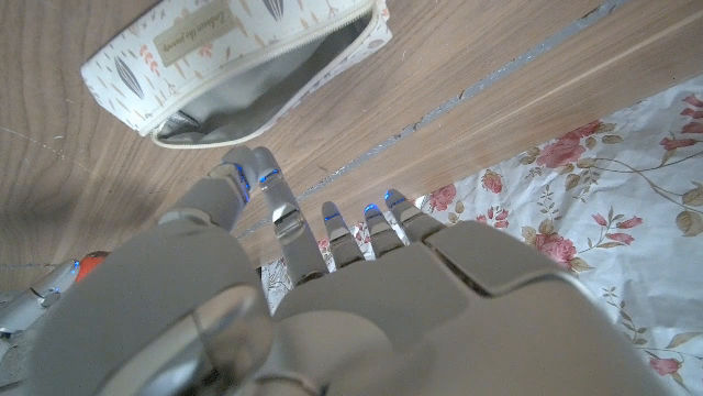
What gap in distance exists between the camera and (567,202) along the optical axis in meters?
0.386

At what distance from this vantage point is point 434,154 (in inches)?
15.19

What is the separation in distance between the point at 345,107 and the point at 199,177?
204mm

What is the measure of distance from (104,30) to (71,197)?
248 mm

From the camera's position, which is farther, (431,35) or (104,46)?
(431,35)

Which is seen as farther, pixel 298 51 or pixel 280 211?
pixel 298 51

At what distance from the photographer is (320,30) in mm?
137

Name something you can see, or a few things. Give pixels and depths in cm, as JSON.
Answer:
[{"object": "pen bag", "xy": [253, 61], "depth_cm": 14.0}]

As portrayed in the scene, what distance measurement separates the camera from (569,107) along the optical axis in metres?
0.343

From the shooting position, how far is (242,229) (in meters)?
0.513

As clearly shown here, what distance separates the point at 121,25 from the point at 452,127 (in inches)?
12.95

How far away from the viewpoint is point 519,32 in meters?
0.215

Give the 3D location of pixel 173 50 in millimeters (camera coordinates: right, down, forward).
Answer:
(-98, -80, 140)

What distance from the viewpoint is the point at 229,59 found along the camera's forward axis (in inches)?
5.42

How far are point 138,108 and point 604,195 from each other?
0.554 metres

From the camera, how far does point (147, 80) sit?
15.3cm

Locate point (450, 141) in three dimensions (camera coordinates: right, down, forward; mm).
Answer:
(154, -84, 361)
